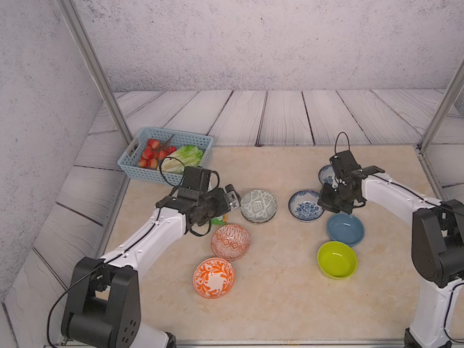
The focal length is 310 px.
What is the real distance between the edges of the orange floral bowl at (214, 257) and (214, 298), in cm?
11.0
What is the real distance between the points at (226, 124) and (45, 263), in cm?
71.3
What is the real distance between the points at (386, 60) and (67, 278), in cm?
116.2
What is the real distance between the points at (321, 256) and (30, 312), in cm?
74.5
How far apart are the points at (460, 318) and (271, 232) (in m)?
0.559
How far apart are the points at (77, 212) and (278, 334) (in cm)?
66.6
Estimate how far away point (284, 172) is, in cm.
116.1
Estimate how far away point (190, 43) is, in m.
0.955
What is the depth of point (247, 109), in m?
1.144
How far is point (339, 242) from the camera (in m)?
0.916
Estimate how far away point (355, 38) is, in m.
0.944
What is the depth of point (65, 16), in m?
0.855
